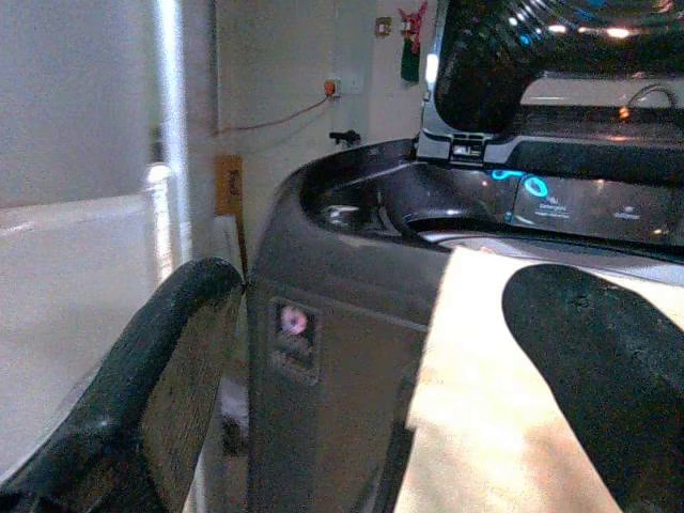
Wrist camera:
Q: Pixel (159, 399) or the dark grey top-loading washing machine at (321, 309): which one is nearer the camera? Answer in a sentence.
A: Between pixel (159, 399) and the dark grey top-loading washing machine at (321, 309), the one closer to the camera is pixel (159, 399).
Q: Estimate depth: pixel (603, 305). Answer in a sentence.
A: Relative to the camera, pixel (603, 305) sits at a depth of 3.0in.
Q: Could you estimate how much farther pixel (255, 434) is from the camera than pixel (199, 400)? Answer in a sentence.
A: The camera's distance to pixel (255, 434) is greater than its distance to pixel (199, 400) by 13.2in.
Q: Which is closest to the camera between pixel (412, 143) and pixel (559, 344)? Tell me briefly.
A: Depth-wise, of pixel (412, 143) and pixel (559, 344), the nearer is pixel (559, 344).
